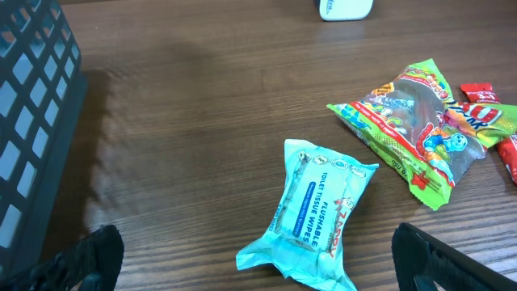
From the fingertips, the distance to the teal plastic wipes packet at <299, 246> comes to 8.7 cm.
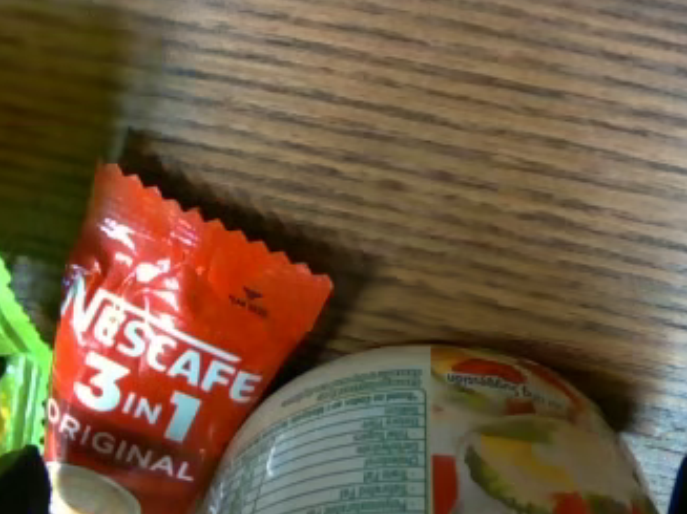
From the fingertips, the distance to the red packet at <192, 305> comes to 3.4 cm.
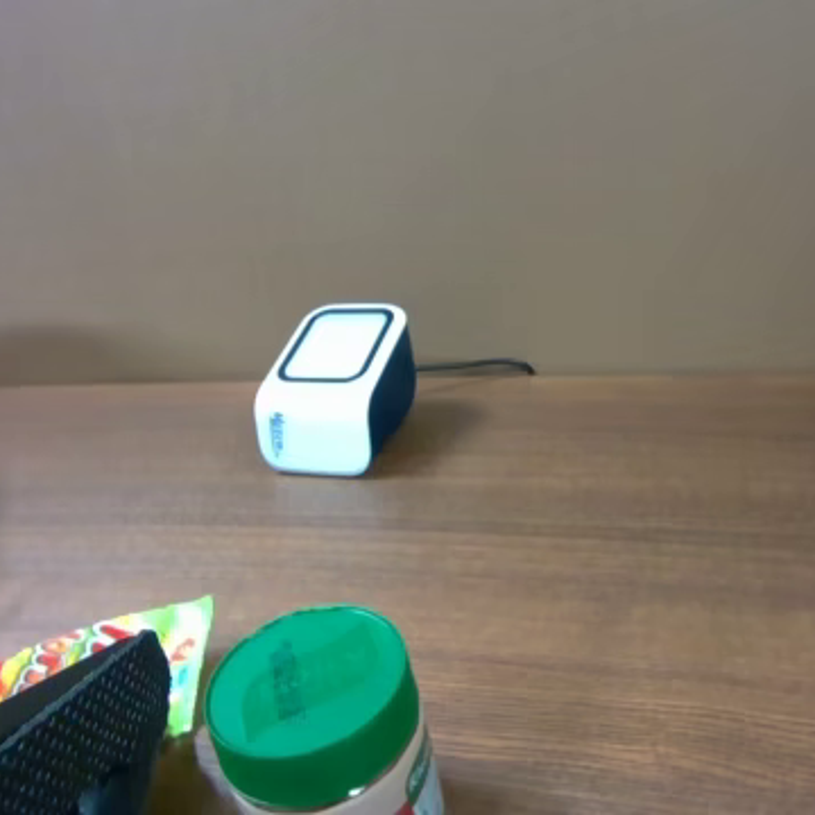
From the fingertips, the distance to the jar at <313, 705> comes to 15.3 cm.
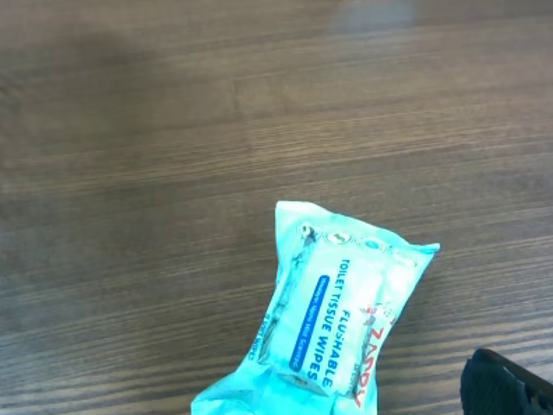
From the fingertips, the distance to the teal plastic wipes packet at <300, 384> comes to 8.6 cm.
